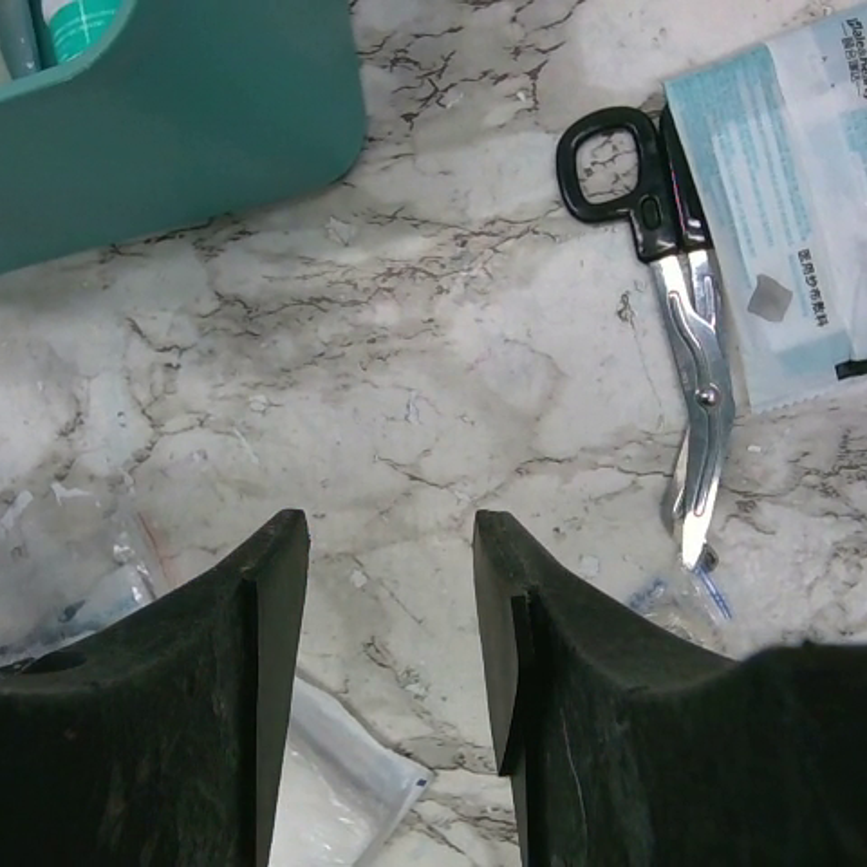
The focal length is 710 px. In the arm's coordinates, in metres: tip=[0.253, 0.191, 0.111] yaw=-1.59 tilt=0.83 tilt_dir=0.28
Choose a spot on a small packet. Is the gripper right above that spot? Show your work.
Small packet: at (793, 130)
Spot straight below the gripper: (485, 464)
Error right in the image ≈ 0.089 m
Error up in the image ≈ 0.097 m
Image right, in the arm's axes = (cos(yaw), sin(yaw)) = (cos(-1.59), sin(-1.59)) = (-0.019, -1.000)
Image up, in the arm's axes = (-sin(yaw), cos(yaw)) = (1.000, -0.019)
Move = error right × image right + error up × image up = 0.089 × (-0.019, -1.000) + 0.097 × (1.000, -0.019) = (0.095, -0.091) m
New position = tip + move = (0.253, 0.191) + (0.095, -0.091) = (0.348, 0.100) m
Length of the move = √(0.095² + (-0.091)²) = 0.132 m
Lined up (within 0.02 m)? 0.132 ≥ 0.02, so no
